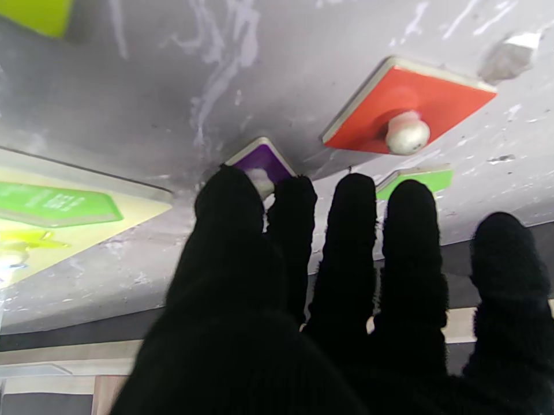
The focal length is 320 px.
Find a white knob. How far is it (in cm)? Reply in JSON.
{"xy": [408, 131], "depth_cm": 9.7}
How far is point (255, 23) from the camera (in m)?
0.066
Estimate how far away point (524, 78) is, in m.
0.098
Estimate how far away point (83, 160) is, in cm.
10.4
